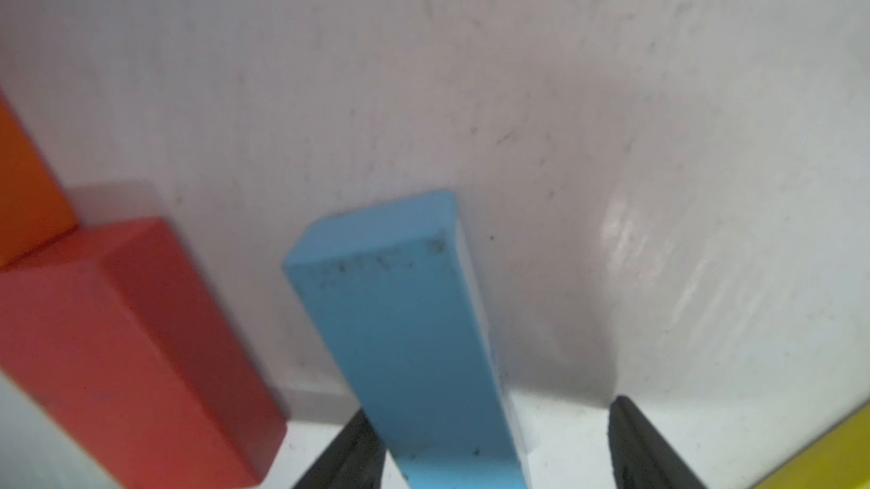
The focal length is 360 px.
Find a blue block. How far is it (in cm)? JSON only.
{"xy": [399, 321], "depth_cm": 6.5}
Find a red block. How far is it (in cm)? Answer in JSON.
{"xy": [107, 350], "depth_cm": 6.4}
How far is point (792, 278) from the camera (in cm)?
8.0
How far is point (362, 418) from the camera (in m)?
0.08
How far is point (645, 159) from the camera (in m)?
0.07
